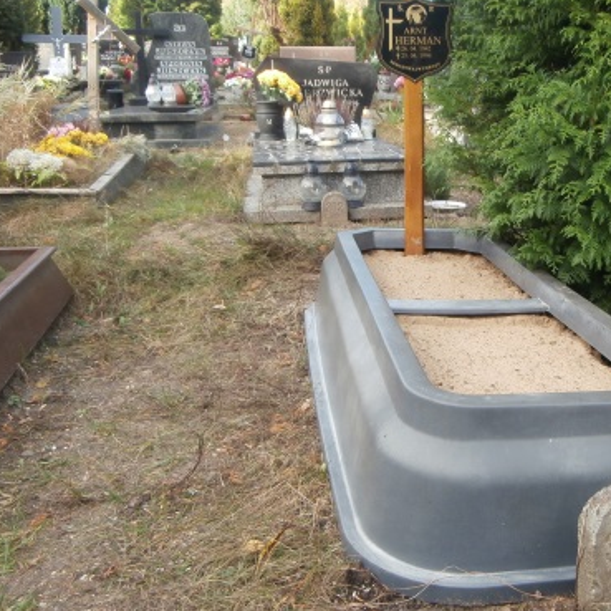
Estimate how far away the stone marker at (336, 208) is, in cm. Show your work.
Edge pixels: (334, 190), (334, 226)
True size parallel to the image plane ≈ 25.9 cm
Size in the image = 226 − 190 = 36 px
Focal length ≈ 730 px
Depth = focal length × true size ÷ size in the image = 730 × 25.9 ÷ 36 = 525.2 cm
